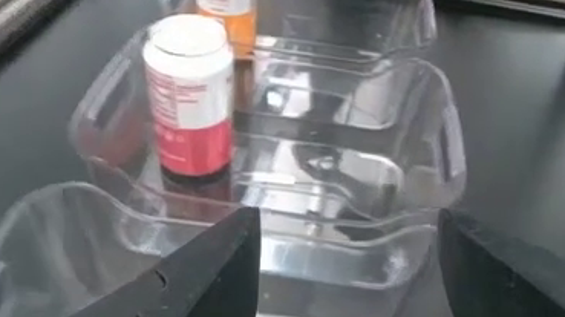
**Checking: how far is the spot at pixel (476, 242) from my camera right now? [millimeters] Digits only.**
89

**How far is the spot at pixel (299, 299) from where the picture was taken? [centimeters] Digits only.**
35.2

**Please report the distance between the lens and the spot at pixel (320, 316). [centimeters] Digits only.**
34.3

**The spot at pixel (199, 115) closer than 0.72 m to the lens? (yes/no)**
Yes.

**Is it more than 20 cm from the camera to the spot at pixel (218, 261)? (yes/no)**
No.

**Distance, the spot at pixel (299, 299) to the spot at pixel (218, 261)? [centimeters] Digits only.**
28.8

